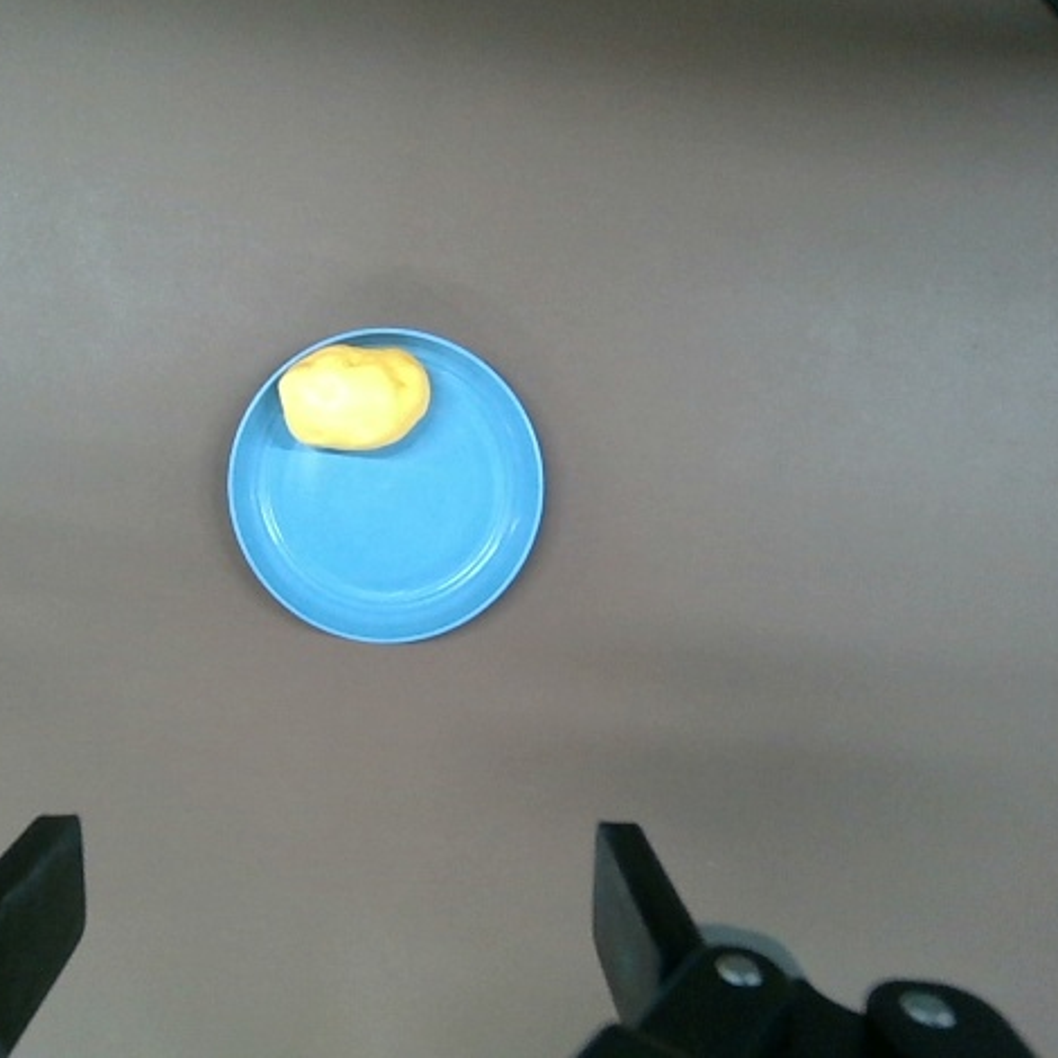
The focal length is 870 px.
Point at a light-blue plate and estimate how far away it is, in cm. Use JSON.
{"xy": [386, 545], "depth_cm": 56.7}
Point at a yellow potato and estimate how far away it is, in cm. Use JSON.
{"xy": [350, 395], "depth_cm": 51.0}
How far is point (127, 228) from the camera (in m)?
0.560
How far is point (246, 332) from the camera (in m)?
0.565
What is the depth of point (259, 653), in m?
0.585
